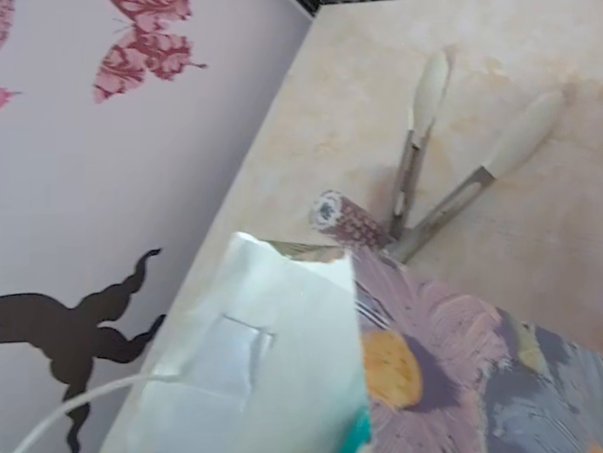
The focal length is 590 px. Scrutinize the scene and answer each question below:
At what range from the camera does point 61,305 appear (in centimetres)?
80.1

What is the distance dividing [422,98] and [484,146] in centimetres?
9.8

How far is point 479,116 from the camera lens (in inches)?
21.78

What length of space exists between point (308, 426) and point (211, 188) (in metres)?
0.53

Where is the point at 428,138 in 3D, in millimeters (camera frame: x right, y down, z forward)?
(131, -86, 592)

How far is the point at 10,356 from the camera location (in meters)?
0.78

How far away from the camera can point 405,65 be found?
0.66 meters

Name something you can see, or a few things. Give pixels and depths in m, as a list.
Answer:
- small patterned cylinder (349, 216): 0.553 m

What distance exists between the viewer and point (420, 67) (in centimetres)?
64.5

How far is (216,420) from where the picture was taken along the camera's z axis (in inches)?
13.89

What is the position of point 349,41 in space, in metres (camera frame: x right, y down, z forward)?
(0.064, -0.228, 0.759)

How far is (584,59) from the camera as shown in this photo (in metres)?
0.49

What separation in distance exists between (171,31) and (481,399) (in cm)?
68.6

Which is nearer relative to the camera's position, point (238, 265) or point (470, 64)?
point (238, 265)

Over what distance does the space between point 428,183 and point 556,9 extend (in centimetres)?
21.1

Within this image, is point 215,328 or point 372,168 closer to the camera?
point 215,328

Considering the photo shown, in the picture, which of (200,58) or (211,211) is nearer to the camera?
(200,58)

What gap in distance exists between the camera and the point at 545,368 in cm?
27.1
